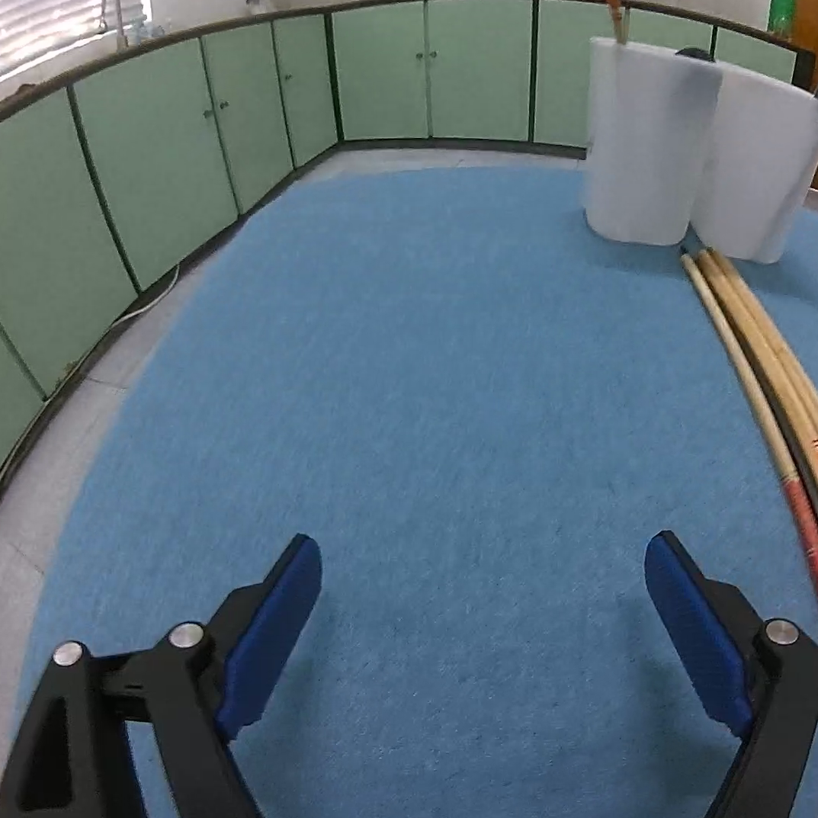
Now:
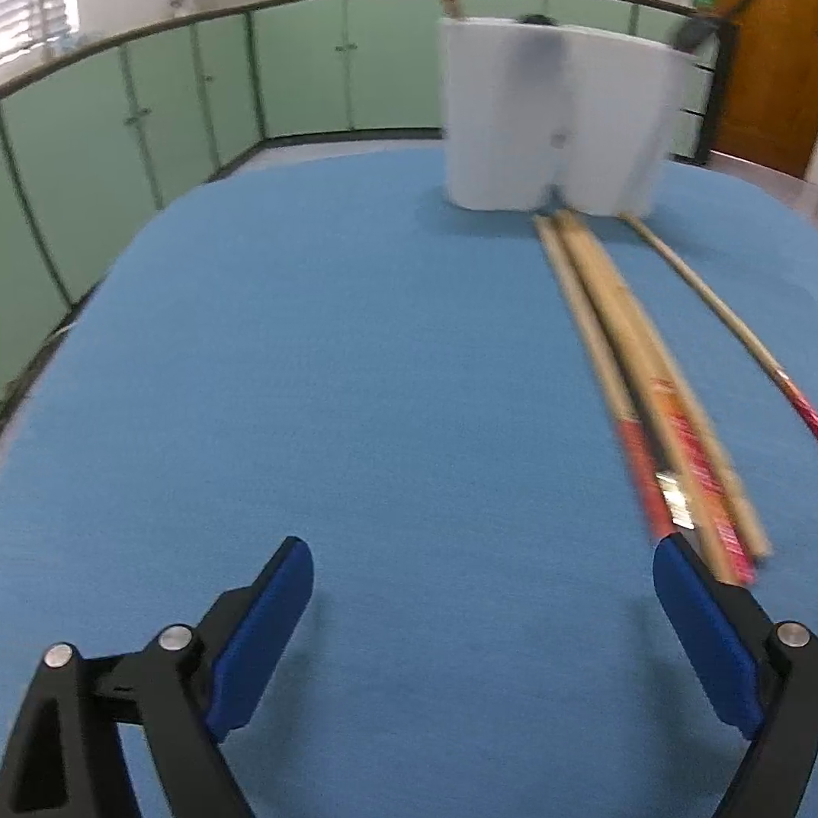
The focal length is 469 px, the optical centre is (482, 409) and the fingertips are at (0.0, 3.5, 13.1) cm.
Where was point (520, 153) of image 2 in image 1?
[669, 188]
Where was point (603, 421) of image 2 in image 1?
[766, 478]
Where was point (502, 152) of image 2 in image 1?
[652, 184]
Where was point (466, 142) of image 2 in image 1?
[615, 171]
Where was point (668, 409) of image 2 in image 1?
out of view
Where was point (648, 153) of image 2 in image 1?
[787, 199]
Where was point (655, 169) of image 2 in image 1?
[791, 215]
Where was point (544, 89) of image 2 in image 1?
[698, 125]
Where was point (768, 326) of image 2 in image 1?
out of view
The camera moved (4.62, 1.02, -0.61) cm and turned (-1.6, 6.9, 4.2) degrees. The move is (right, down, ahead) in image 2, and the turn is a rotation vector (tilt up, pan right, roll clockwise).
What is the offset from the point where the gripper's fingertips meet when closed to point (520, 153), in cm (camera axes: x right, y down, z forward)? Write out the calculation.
Match in image 1: (669, 188)
Lens distortion: too large to triangulate
Depth by eye ≈ 24.6 cm
Right of the camera ≈ 2.2 cm
Down from the camera ≈ -15.1 cm
From the fingertips = (right, down, depth) - fingertips = (2.2, -15.1, 24.6) - (0.0, 3.5, 13.1) = (2.2, -18.6, 11.5) cm
Would the fingertips close on that exact spot? no
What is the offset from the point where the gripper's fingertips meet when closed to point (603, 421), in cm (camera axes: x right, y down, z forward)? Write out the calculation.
Match in image 1: (766, 478)
Lens distortion: too large to triangulate
Depth by eye ≈ 17.0 cm
Right of the camera = (x - centre x) · depth / focal length = (603 - 482) · 17.0 / 469 = 4.4 cm
Down from the camera = (y - centre y) · depth / focal length = (421 - 409) · 17.0 / 469 = 0.4 cm
From the fingertips = (right, down, depth) - fingertips = (4.4, 0.4, 17.0) - (0.0, 3.5, 13.1) = (4.4, -3.1, 3.9) cm
Would the fingertips close on that exact spot? no
